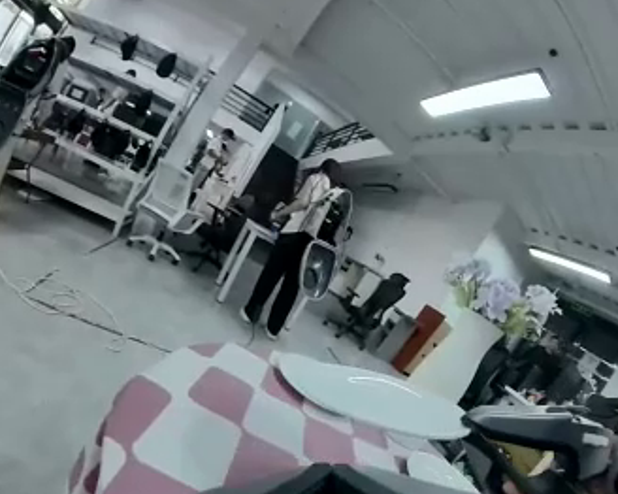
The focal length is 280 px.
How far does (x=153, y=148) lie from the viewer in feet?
8.512

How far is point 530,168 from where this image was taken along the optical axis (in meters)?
2.734

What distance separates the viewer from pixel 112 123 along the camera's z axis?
245.7 centimetres

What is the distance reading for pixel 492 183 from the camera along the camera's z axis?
354.3cm

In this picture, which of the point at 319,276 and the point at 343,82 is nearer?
the point at 319,276

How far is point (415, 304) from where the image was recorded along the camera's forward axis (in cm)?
401.6

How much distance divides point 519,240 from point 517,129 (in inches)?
83.49

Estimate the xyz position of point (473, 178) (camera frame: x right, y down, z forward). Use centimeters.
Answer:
(225.4, -106.0, 373.3)

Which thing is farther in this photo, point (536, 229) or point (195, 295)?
point (536, 229)

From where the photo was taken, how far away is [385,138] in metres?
3.901

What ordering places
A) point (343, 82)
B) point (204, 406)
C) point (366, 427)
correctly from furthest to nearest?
point (343, 82) > point (366, 427) > point (204, 406)

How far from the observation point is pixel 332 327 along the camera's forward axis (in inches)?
149.74

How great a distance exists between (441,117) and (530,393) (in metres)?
3.008

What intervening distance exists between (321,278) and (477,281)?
181.2 centimetres

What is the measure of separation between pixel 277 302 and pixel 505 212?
11.460 feet

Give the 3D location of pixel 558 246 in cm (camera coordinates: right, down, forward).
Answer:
(353.3, -23.5, 332.5)

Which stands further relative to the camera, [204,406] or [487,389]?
[487,389]

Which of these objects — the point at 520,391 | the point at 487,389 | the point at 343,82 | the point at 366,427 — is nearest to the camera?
the point at 366,427

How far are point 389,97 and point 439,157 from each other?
3.593 feet

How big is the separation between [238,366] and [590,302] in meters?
5.493

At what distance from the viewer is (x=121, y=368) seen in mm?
1042

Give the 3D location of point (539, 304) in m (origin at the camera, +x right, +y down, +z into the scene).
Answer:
(0.302, 0.058, 0.303)

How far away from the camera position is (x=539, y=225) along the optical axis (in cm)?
348.1
